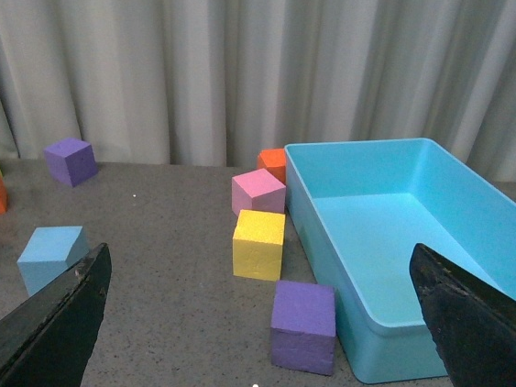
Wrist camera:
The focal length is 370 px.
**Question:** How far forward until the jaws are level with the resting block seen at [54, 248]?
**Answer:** 24.0 centimetres

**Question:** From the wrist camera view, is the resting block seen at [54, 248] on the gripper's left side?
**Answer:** Yes

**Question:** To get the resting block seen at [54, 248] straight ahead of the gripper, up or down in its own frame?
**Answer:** Down

